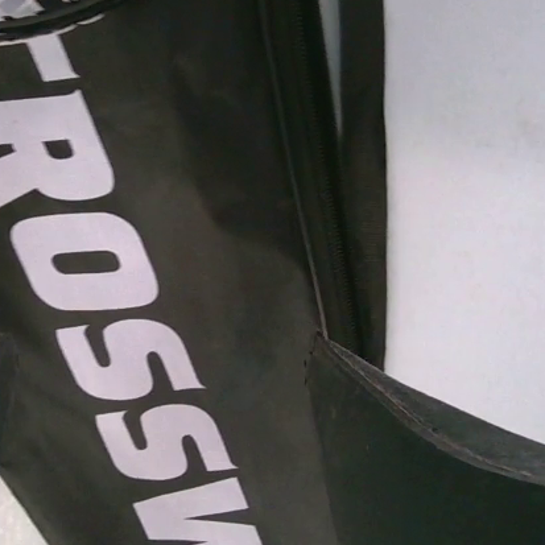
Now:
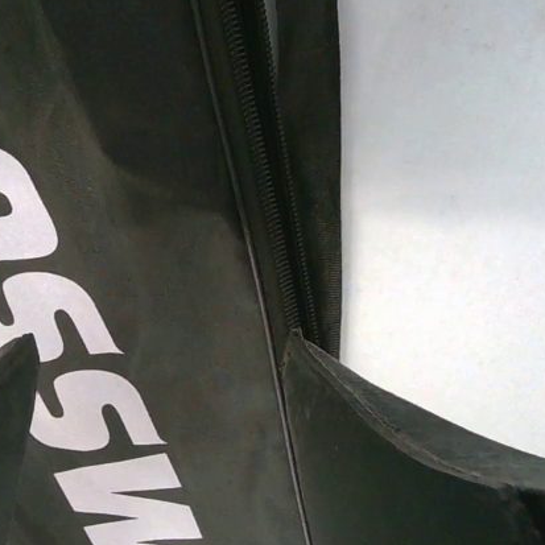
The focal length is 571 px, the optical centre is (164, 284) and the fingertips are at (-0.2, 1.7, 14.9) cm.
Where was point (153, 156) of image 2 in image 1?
[245, 222]
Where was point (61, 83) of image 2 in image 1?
[179, 165]
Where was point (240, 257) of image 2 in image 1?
[310, 300]
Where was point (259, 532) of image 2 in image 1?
[317, 544]
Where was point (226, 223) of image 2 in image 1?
[299, 272]
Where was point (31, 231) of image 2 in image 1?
[134, 284]
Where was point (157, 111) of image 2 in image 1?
[251, 187]
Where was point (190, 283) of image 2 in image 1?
[267, 323]
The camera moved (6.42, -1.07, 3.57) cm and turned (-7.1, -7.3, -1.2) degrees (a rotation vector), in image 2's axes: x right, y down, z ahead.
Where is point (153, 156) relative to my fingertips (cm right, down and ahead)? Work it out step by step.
Match in image 1: (245, 222)
Lens distortion: small
Corrected for the turn = (245, 222) rotated by (7.1, 7.3, 1.2) degrees = (326, 149)
Parallax in x = 326 − 153 = 173 px
Pixels from centre = 326 − 164 = 162 px
Depth = (focal length × move right − pixels from centre × move ahead) ÷ parallax = (571 × 6.42 − 162 × 3.57) ÷ 173 = (3665.82 − 578.34) ÷ 173 = 3087.48 ÷ 173 = 17.8 cm
Right of the camera = (x − centre x) × depth ÷ focal length = (153 − 164) × 17.8 ÷ 571 = -0.3 cm
Down from the camera = (y − centre y) × depth ÷ focal length = (156 − 284) × 17.8 ÷ 571 = -4.0 cm
From the fingertips = (right, down, depth) − fingertips = (-0.3, -4.0, 17.8) − (-0.2, 1.7, 14.9) = (-0.1, -5.7, 2.9) cm
Would the fingertips close on that exact spot? no
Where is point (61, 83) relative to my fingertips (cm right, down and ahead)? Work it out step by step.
Match in image 1: (179, 165)
Lens distortion: small
Corrected for the turn = (179, 165) rotated by (7.1, 7.3, 1.2) degrees = (258, 88)
Parallax in x = 258 − 61 = 197 px
Pixels from centre = 258 − 164 = 94 px
Depth = (focal length × move right − pixels from centre × move ahead) ÷ parallax = (571 × 6.42 − 94 × 3.57) ÷ 197 = (3665.82 − 335.58) ÷ 197 = 3330.24 ÷ 197 = 16.9 cm
Right of the camera = (x − centre x) × depth ÷ focal length = (61 − 164) × 16.9 ÷ 571 = -3.0 cm
Down from the camera = (y − centre y) × depth ÷ focal length = (83 − 284) × 16.9 ÷ 571 = -5.9 cm
From the fingertips = (right, down, depth) − fingertips = (-3.0, -5.9, 16.9) − (-0.2, 1.7, 14.9) = (-2.8, -7.6, 2.0) cm
Would the fingertips close on that exact spot? no
